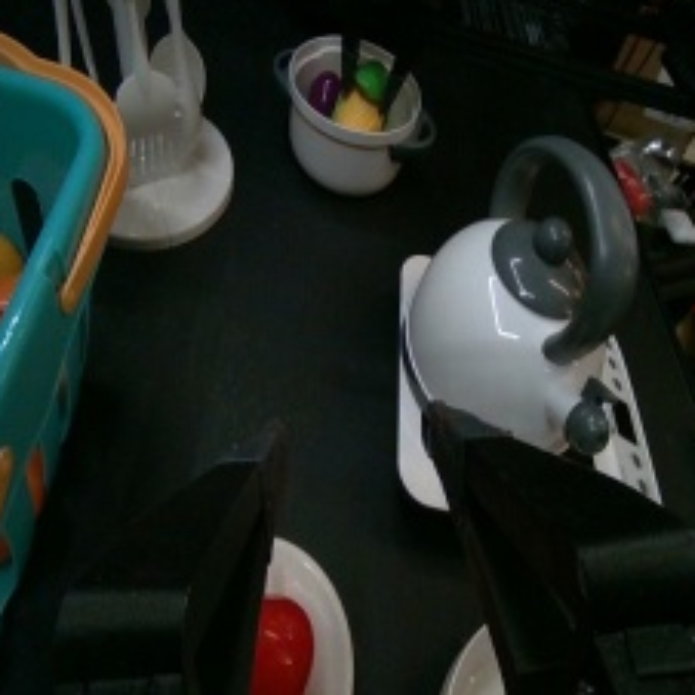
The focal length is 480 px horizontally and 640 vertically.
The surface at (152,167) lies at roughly 322 mm from the camera.
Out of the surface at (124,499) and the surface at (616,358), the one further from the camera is the surface at (616,358).
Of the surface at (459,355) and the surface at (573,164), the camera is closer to the surface at (573,164).
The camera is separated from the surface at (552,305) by 214 mm.
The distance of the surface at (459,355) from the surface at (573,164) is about 77 mm.
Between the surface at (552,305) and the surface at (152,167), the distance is 258 mm.
